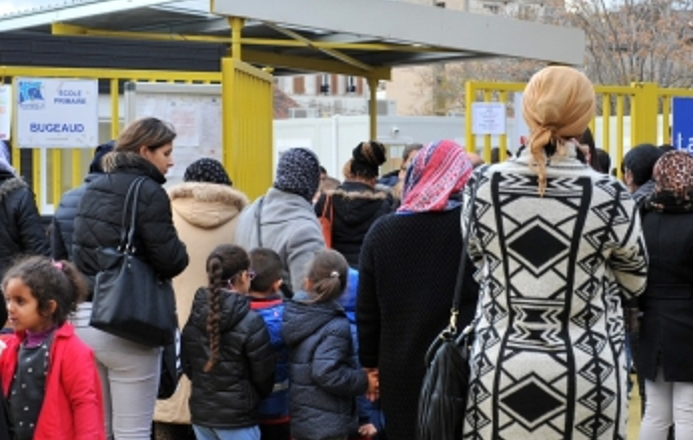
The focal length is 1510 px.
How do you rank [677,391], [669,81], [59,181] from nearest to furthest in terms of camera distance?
[677,391] < [59,181] < [669,81]

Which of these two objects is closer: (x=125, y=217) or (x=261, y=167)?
(x=125, y=217)

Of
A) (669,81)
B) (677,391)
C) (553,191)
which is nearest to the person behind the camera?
(553,191)

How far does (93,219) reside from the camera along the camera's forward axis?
6614mm

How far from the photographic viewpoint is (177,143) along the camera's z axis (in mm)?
9113

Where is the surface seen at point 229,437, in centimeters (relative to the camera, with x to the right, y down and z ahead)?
(-50, 93, 646)

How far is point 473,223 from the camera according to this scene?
14.7ft

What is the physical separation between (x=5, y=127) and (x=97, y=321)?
9.92 feet

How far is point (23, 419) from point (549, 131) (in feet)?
7.03

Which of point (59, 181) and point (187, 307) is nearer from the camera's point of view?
point (187, 307)

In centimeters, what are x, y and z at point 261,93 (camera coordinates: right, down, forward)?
(-56, -84, 1010)

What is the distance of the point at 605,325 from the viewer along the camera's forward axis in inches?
174

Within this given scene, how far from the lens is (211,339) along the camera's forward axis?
6364mm

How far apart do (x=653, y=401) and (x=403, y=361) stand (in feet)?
6.49

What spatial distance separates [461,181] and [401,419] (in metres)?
0.95

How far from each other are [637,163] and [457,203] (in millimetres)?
3084

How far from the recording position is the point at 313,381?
6.32 metres

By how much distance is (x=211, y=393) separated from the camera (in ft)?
21.1

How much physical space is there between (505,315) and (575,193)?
1.35 feet

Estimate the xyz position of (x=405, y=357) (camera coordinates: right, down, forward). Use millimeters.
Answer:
(227, 528, 5802)

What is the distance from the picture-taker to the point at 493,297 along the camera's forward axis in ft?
14.7

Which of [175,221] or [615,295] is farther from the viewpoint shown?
[175,221]

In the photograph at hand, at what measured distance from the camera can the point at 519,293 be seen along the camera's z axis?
14.4 feet
